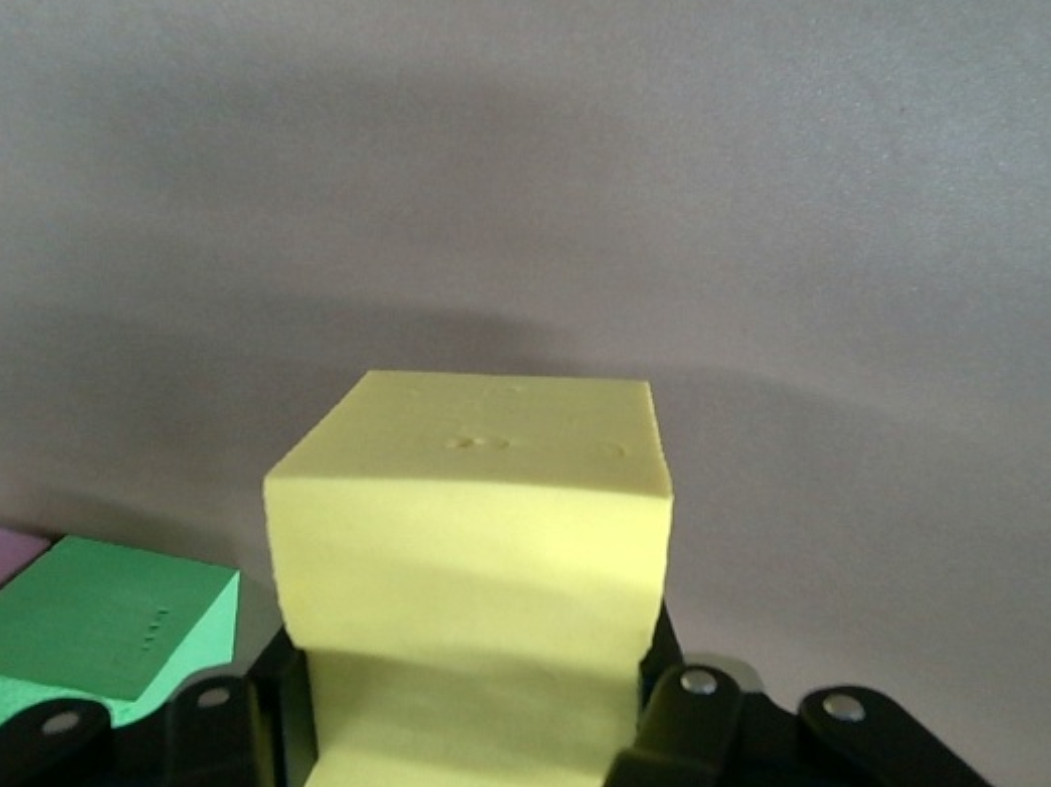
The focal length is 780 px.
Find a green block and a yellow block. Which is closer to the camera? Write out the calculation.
Green block: pixel (111, 624), depth ≈ 21.7 cm
Yellow block: pixel (470, 524), depth ≈ 11.7 cm
Compare the depths: 11.7 < 21.7
Closer: yellow block
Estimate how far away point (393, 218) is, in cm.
22.2
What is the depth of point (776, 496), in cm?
23.6
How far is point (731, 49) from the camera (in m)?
0.204
